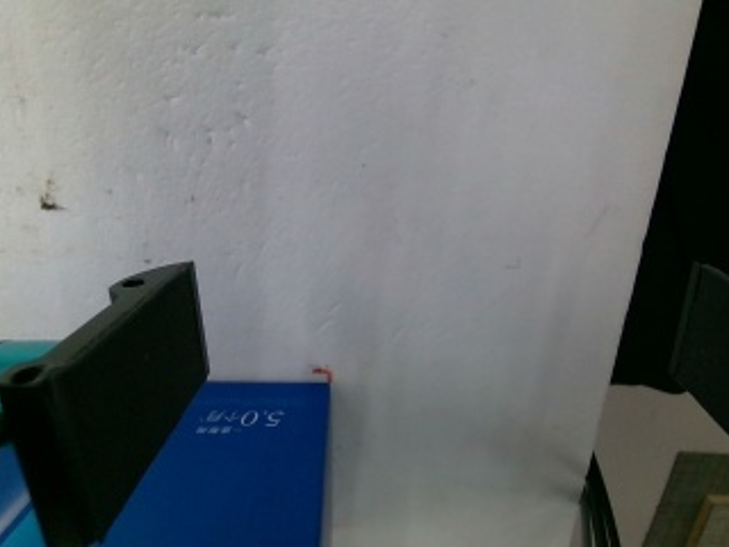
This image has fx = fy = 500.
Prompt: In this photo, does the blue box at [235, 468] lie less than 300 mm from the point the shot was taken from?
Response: Yep

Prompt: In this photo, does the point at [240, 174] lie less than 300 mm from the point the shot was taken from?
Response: Yep

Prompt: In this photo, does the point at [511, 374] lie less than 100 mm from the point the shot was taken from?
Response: Nope

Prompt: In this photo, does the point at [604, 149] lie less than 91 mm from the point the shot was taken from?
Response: Nope

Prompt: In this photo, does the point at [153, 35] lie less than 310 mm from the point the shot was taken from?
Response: Yep

